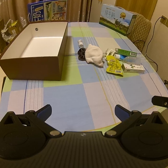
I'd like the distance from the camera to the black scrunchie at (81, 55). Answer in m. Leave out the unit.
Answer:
0.417
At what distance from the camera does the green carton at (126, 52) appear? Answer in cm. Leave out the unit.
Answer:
44.9
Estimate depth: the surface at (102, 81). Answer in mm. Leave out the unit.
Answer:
373
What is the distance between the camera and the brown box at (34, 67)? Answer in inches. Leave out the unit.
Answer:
11.1
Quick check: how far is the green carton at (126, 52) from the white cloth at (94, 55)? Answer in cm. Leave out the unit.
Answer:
19.0
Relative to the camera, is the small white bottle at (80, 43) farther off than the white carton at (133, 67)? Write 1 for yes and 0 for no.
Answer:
1
